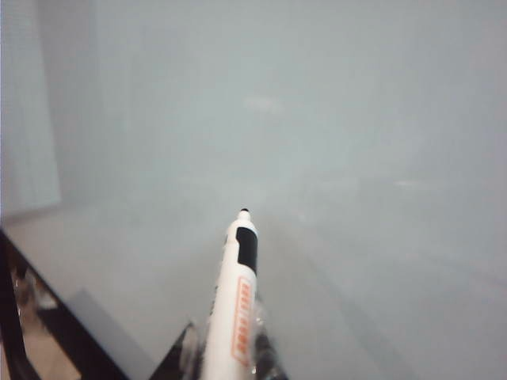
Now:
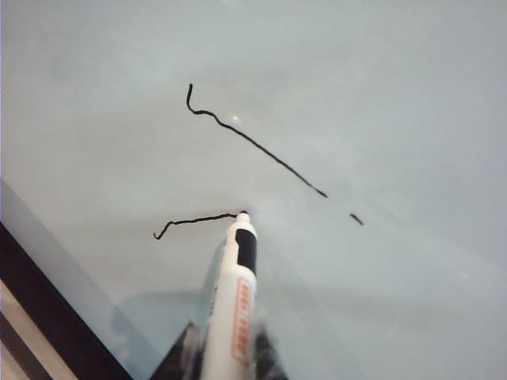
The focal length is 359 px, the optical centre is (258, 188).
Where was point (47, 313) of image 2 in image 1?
out of view
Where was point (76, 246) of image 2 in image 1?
[162, 333]
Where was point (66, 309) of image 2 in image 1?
out of view
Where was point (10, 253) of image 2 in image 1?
[104, 363]
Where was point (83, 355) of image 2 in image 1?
out of view
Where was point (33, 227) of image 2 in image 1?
[124, 326]
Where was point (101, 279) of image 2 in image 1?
hidden
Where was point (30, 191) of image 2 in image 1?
[121, 289]
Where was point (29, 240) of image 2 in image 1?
[121, 341]
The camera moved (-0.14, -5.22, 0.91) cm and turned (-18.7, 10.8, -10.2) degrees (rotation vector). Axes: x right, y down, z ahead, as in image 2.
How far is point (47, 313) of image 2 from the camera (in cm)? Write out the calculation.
In image 1: out of view, so can't triangulate
Depth ≈ 39.1 cm
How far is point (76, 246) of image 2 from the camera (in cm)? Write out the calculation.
In image 1: (162, 333)
Lens distortion: small
With the camera's turn undone = (162, 333) rotated by (18.7, -10.8, 10.2) degrees = (79, 190)
Shift in y = 190 - 246 = -56 px
Pixels from centre = 190 - 188 = 2 px
Depth = (focal length · move down - pixels from centre · move ahead) / shift = (359 · (-5.22) - 2 · 0.91) / (-56) = (-1873.98 - 1.82) / (-56) = -1875.8 / (-56) = 33.5 cm
